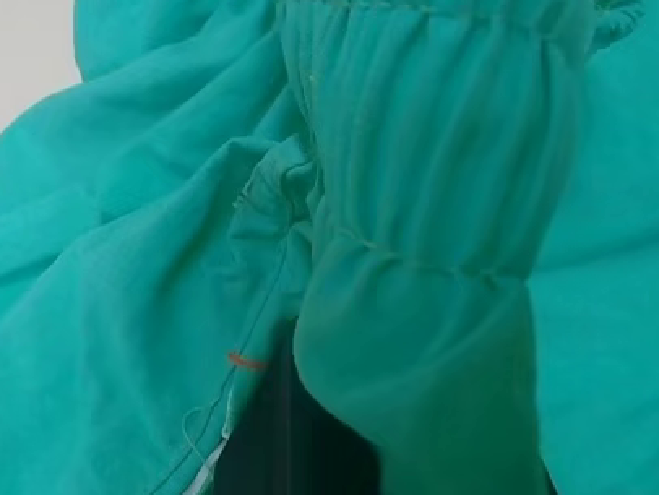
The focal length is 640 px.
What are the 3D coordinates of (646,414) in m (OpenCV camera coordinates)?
(0.064, 0.034, 0.131)

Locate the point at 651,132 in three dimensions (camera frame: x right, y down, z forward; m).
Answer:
(0.067, -0.024, 0.137)

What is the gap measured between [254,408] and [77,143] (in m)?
0.092

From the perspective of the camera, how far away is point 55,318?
11.0 centimetres

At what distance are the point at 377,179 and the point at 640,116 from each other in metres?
0.100

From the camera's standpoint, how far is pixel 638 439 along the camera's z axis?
5.14 inches

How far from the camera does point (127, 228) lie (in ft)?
0.357

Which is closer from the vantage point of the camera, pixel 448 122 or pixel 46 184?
pixel 448 122

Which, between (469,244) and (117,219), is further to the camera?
(117,219)

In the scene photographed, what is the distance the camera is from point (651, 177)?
0.446ft

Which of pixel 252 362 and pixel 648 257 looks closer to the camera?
pixel 252 362

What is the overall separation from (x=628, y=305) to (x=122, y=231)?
4.04 inches

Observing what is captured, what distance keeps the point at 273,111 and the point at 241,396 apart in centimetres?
5.5

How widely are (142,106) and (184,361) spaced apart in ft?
0.206

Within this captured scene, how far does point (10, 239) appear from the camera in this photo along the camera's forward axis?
0.132 metres

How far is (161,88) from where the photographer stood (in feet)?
0.441

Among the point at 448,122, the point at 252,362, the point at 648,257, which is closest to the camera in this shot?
the point at 448,122

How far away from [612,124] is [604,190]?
0.014 m

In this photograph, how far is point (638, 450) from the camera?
130mm

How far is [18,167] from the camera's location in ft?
0.464

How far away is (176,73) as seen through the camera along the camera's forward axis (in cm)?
13.5

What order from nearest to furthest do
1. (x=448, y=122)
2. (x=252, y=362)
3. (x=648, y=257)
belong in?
1. (x=448, y=122)
2. (x=252, y=362)
3. (x=648, y=257)

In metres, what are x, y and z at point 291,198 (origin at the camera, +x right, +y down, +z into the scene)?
(-0.006, -0.007, 0.094)
